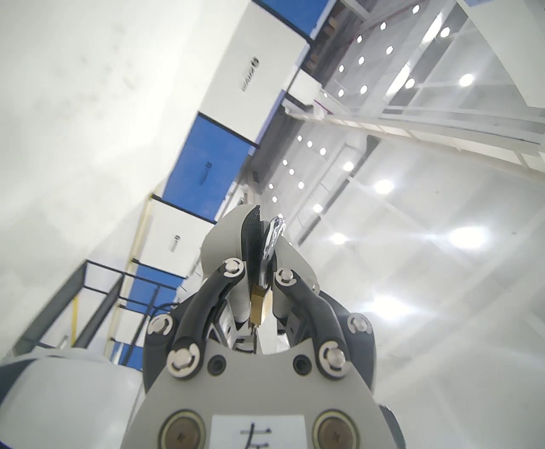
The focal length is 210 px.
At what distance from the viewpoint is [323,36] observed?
991.4 cm

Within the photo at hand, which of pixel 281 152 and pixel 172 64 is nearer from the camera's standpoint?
pixel 172 64

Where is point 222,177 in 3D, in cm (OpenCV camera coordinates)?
(-66.5, -73.9, 316.6)

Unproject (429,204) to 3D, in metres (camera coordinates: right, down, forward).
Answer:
(4.008, -0.498, 4.777)

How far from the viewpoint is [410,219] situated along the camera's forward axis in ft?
16.811

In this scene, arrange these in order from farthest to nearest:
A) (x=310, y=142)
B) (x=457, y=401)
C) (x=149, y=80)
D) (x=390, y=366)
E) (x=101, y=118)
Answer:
(x=310, y=142), (x=390, y=366), (x=457, y=401), (x=149, y=80), (x=101, y=118)

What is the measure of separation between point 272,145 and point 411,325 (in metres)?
10.356

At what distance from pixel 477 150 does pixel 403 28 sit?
6660 millimetres

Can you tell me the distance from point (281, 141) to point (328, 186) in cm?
461.9

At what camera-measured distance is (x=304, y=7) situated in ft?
7.003

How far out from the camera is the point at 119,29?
13.3 centimetres

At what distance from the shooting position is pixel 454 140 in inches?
149.51

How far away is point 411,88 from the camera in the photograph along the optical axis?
610.3 cm

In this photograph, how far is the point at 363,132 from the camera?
7582 mm

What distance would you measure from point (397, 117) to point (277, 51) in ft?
19.052

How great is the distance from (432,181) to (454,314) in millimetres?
3060

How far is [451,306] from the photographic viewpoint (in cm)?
387.1

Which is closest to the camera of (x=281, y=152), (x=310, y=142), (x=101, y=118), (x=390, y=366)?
(x=101, y=118)

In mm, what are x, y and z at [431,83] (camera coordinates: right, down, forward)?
(4836, -4104, 5445)

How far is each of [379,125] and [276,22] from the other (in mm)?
5061

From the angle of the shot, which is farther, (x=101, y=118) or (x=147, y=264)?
(x=147, y=264)

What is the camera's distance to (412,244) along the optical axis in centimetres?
495.4

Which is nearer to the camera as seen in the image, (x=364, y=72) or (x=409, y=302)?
(x=409, y=302)
